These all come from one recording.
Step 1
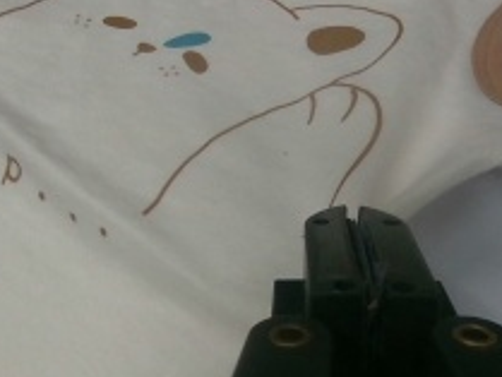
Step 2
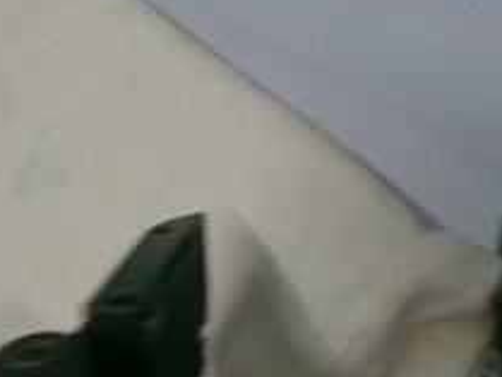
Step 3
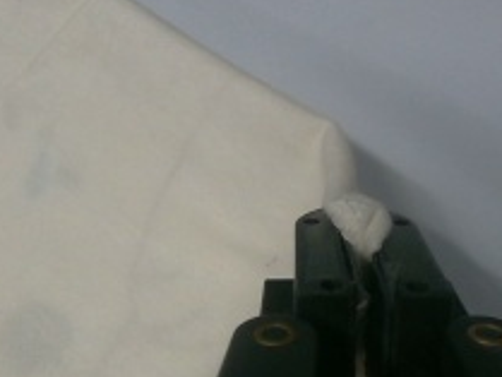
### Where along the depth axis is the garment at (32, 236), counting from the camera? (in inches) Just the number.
6.5

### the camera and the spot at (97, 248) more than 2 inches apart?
yes

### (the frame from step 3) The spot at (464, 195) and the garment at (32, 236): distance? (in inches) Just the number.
5.0

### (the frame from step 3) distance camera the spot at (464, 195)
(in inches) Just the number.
4.9

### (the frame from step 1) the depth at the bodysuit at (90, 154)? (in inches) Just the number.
7.0

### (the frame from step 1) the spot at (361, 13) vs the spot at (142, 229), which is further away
spot at (361, 13)

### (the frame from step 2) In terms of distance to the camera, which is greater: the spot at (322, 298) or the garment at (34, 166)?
garment at (34, 166)

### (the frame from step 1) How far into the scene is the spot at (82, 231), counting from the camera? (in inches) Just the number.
6.3

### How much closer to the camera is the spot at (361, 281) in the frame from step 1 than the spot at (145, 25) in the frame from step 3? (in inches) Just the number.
4.3

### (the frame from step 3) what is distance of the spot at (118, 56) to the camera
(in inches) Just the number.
7.4

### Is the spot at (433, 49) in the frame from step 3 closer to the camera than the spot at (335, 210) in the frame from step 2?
no

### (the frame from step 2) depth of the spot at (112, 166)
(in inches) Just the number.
6.3

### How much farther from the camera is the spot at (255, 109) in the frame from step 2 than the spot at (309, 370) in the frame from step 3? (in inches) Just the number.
3.3

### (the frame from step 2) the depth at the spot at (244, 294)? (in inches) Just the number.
4.1

